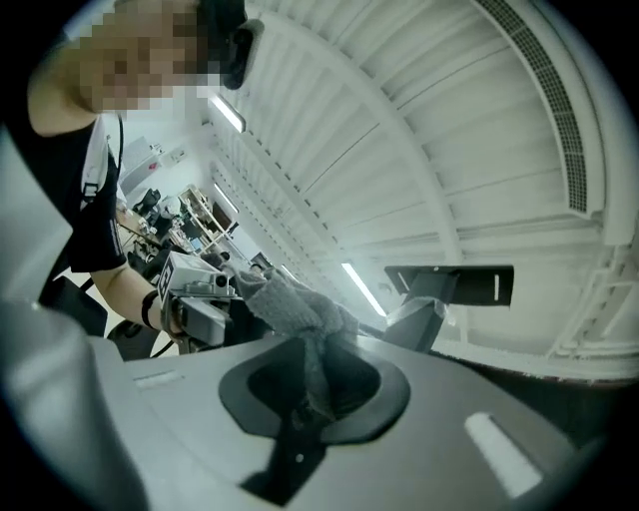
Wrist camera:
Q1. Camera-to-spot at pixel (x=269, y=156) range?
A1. 6.8 ft.

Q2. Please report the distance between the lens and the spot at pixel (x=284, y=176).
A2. 7.1 ft.

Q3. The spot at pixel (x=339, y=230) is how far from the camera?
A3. 7.3 ft.

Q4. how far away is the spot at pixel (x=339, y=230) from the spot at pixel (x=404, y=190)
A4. 3.8 ft.

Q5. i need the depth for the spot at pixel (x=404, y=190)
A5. 3.9 ft.

